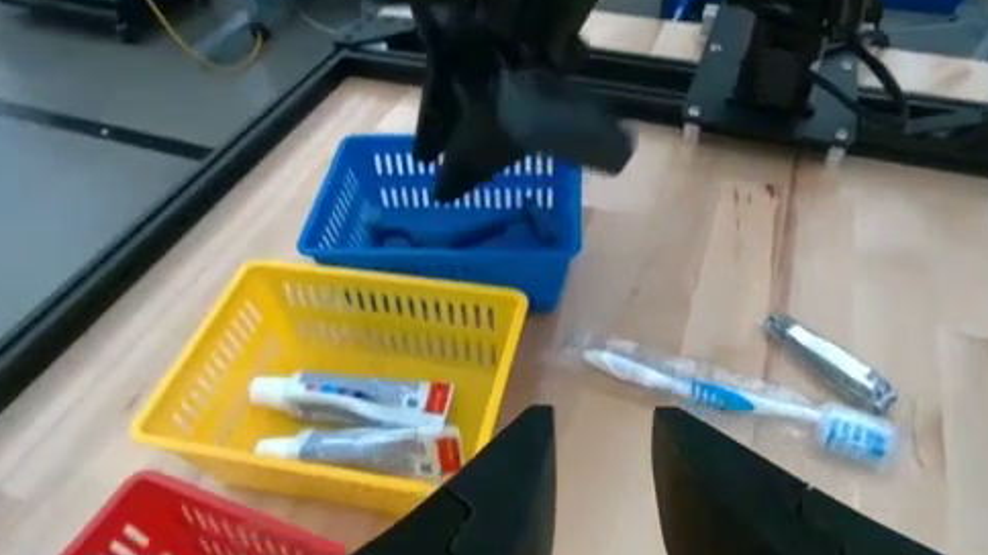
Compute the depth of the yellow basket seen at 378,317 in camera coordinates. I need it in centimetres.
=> The range from the camera to the yellow basket seen at 378,317 is 35.4 centimetres.
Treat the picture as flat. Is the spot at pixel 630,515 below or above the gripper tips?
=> The spot at pixel 630,515 appears below the gripper tips in the picture.
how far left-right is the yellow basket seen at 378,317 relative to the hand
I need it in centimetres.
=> The TCP must translate sideways to align with the yellow basket seen at 378,317, by 10.1 centimetres to the left.
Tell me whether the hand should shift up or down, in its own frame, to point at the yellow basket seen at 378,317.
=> To aim directly at the yellow basket seen at 378,317, the end effector must shift, in its own frame, down.
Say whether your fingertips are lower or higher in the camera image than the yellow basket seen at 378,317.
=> The fingertips are lower in the camera image.
